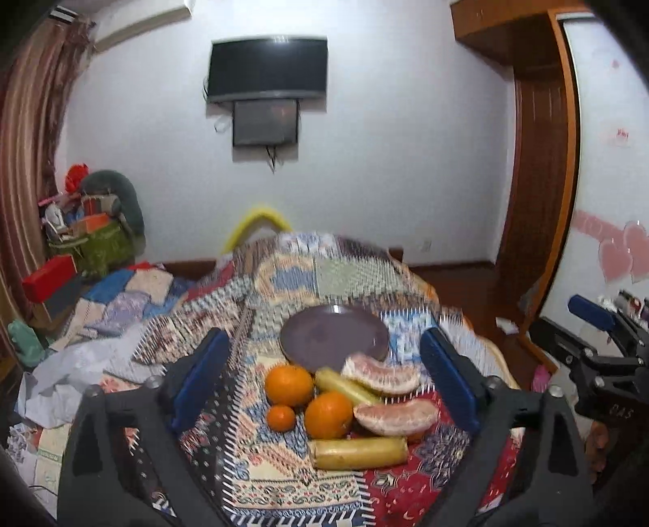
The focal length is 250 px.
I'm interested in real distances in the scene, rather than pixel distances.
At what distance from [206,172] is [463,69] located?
2.08 metres

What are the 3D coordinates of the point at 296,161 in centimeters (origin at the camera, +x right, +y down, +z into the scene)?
(-17.8, -62.3, 146.5)

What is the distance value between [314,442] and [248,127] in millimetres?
1486

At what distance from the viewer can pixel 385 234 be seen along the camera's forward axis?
5.886ft

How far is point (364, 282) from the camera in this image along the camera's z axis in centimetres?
68.9

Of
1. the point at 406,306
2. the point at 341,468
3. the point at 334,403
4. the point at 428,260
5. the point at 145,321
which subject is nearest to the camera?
the point at 341,468

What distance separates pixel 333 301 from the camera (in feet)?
1.95

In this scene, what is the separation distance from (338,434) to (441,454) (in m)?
0.13

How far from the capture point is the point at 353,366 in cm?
33.8

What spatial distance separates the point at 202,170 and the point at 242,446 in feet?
5.08

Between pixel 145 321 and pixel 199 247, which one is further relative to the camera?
pixel 199 247

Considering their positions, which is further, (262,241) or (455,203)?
(455,203)

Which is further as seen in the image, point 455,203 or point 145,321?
point 455,203

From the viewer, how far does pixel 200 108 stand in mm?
1194

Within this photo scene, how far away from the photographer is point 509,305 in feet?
5.01

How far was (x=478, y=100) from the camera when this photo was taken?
1424 mm

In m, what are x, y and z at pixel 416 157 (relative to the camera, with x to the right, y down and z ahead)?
(0.646, -0.736, 1.577)

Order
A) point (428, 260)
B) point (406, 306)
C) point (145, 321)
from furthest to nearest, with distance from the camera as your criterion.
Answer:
1. point (428, 260)
2. point (406, 306)
3. point (145, 321)

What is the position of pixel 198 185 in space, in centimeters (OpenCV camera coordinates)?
(-80.7, -48.9, 139.3)

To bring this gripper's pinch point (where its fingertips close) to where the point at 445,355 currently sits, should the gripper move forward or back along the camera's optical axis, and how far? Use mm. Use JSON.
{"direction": "back", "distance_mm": 42}

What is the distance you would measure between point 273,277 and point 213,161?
1.12m

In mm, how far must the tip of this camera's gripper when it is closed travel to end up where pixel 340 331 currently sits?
332

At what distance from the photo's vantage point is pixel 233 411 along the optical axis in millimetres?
270

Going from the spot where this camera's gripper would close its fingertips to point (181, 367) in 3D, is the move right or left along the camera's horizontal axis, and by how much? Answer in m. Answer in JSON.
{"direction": "left", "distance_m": 0.054}

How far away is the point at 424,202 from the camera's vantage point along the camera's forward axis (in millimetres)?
1740

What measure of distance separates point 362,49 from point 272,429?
1888mm

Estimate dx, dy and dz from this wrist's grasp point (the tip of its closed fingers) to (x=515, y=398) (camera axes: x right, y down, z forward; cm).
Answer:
(6.3, 1.0, -7.6)
